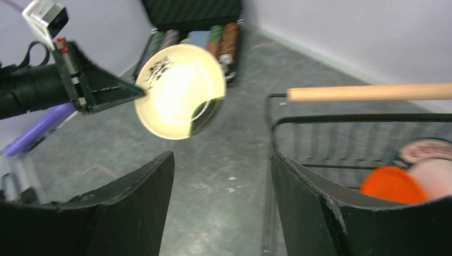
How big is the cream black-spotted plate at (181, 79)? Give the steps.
Actual size ≈ 15.3 cm
Opposite edges: (149, 131), (208, 52)
Size in the image = √((208 - 149)² + (131 - 52)²) = 99 px
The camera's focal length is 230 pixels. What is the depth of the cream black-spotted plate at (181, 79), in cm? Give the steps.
Distance = focal length × actual size / size in the image = 230 × 15.3 / 99 = 35.5 cm
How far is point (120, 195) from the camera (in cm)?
7.7
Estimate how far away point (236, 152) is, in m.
0.49
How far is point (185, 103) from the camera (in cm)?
37.4
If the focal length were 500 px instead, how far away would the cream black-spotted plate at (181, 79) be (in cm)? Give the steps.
Distance = focal length × actual size / size in the image = 500 × 15.3 / 99 = 77.3 cm
